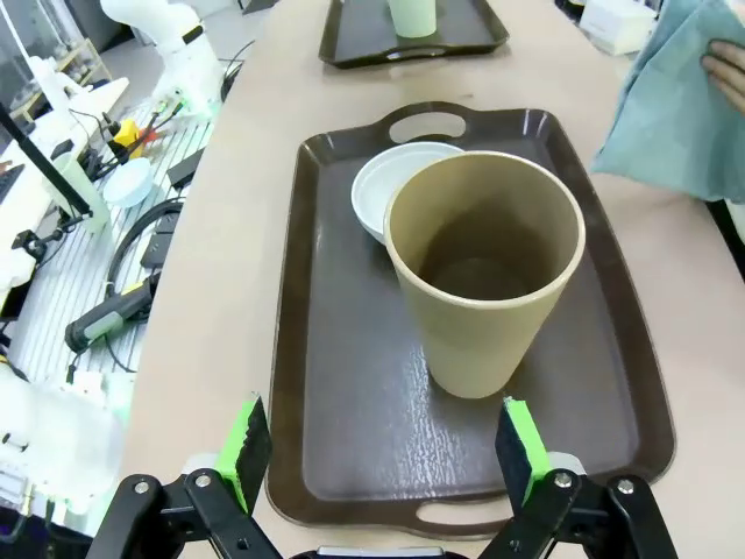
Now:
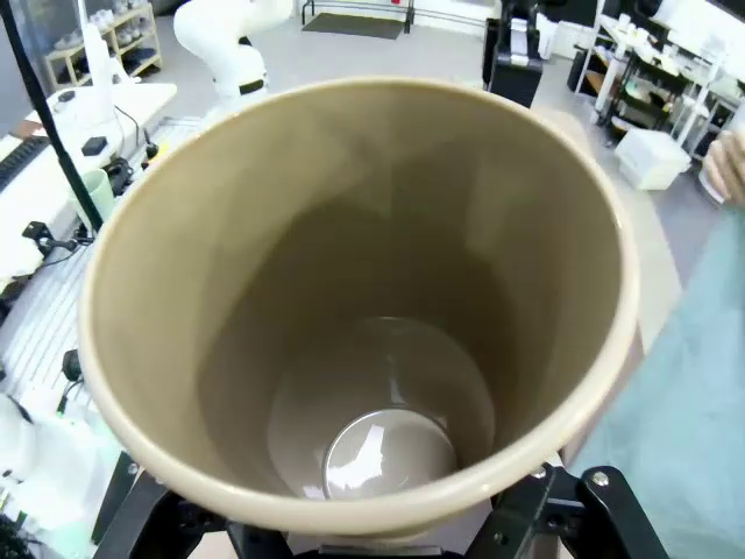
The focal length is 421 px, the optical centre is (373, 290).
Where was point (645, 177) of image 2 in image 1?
[617, 42]
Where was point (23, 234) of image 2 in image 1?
[13, 247]
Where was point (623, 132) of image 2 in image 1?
[581, 7]
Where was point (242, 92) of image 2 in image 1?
[187, 42]
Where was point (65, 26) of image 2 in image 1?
[14, 86]
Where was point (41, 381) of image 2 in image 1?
[54, 368]
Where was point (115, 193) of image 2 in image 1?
[90, 178]
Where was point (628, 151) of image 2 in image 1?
[592, 21]
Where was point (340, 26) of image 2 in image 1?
out of view
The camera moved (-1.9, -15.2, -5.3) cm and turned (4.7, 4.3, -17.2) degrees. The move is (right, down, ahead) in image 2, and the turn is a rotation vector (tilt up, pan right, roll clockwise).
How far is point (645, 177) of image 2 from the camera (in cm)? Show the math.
Match in image 1: (617, 42)
Lens distortion: too large to triangulate
Depth: about 216.5 cm
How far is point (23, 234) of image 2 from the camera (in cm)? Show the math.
Match in image 1: (13, 247)
Lens distortion: too large to triangulate
Depth: about 66.8 cm
